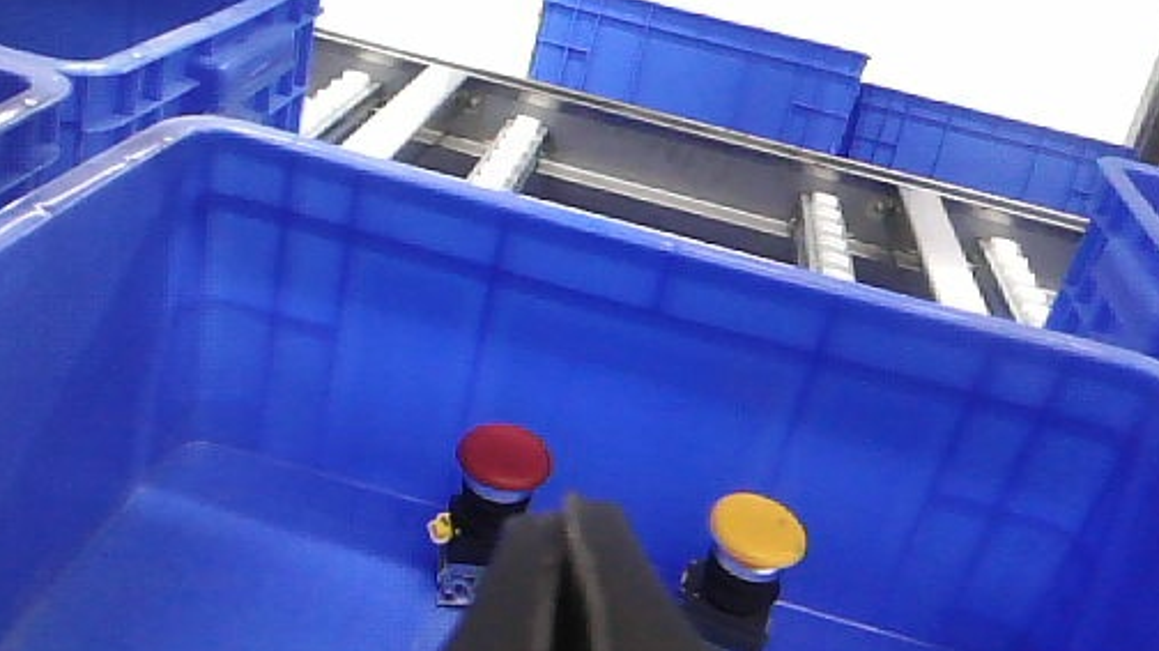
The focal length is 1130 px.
Coming at the yellow-orange button at pixel (750, 527) from the same side as the dark red domed button at pixel (500, 454): is that the left or right in the camera image?
A: left
B: right
=> A
To put the dark red domed button at pixel (500, 454) on the opposite side of the yellow-orange button at pixel (750, 527) in the camera's view, should it be moved right or left?
A: left
B: right
=> B
